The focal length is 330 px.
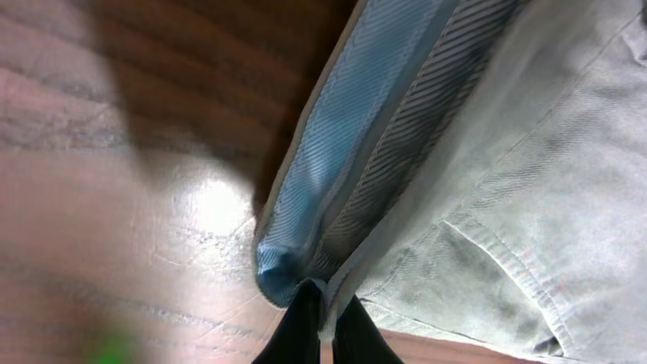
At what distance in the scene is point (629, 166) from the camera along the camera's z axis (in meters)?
0.11

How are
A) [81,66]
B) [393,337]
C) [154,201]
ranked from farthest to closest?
[393,337], [154,201], [81,66]

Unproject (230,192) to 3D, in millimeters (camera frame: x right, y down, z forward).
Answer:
(-25, 3, 87)

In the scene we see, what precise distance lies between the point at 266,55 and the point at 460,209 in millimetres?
77

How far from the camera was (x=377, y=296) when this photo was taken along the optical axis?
4.84 inches

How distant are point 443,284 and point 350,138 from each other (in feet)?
0.26

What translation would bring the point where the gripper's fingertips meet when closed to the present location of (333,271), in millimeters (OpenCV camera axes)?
(3, -5, 11)

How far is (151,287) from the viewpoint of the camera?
0.10 metres

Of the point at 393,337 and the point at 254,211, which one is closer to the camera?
the point at 254,211

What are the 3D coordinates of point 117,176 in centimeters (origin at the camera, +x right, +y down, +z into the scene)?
(-4.9, -0.2, 7.7)

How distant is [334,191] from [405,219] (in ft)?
0.09

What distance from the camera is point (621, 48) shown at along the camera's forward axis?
0.282ft

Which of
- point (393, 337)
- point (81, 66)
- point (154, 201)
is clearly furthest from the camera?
point (393, 337)

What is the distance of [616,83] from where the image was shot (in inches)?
3.61

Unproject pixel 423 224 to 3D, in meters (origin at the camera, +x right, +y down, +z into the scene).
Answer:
(0.031, 0.014, 0.106)

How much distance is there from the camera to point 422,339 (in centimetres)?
15.6

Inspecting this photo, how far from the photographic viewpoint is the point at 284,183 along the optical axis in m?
0.09

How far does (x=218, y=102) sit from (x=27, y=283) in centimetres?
7.5

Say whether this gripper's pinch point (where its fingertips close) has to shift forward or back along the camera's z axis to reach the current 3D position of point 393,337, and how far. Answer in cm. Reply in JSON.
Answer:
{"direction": "forward", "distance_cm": 5.3}

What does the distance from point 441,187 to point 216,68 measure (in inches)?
2.74

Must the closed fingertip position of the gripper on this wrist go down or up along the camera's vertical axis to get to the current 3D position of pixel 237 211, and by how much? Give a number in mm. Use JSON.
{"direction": "up", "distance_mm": 26}

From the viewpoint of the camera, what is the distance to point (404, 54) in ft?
0.24

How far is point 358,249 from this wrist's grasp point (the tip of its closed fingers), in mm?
19

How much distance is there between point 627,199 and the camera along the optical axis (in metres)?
0.12

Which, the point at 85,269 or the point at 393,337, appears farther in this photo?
the point at 393,337

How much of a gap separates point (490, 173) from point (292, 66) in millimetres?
70
